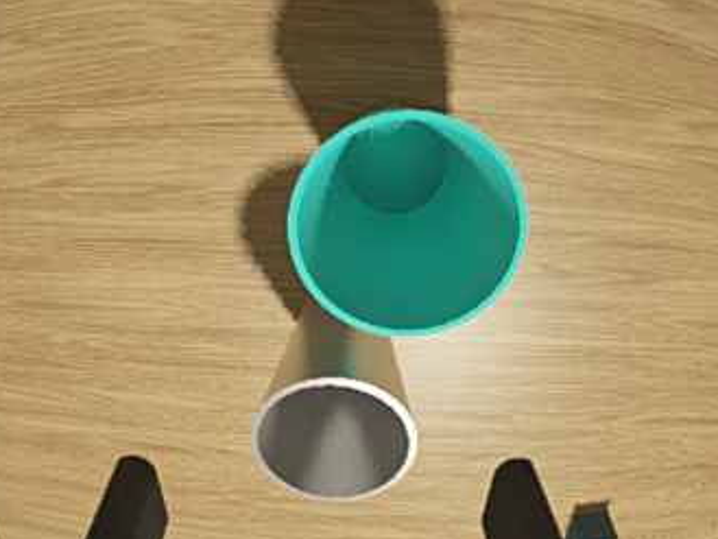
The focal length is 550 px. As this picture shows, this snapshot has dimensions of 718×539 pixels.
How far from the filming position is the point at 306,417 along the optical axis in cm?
29.3

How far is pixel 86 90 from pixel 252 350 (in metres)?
0.193

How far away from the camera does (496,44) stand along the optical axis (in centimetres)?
27.3

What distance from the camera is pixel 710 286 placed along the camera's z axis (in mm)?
328

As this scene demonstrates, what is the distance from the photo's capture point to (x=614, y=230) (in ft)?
1.029

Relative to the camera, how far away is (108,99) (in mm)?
284

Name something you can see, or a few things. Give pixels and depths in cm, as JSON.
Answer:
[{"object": "block", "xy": [590, 537], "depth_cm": 39.0}, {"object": "cup", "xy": [407, 223], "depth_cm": 29.7}]

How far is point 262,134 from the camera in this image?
0.294 metres

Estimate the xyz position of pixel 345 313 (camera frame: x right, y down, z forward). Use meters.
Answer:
(-0.005, 0.017, 0.215)

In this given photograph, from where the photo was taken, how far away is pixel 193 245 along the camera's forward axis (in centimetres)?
32.1

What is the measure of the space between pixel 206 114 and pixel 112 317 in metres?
0.152

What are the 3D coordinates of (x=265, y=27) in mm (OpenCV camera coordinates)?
(-47, -128, 270)

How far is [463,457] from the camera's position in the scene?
1.270 ft

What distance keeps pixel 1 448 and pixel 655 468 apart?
1.856ft
